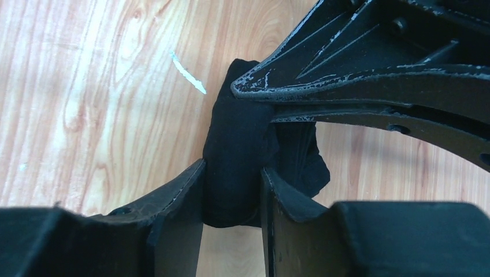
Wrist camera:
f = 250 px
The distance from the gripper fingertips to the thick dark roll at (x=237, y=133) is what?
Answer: 3.1 cm
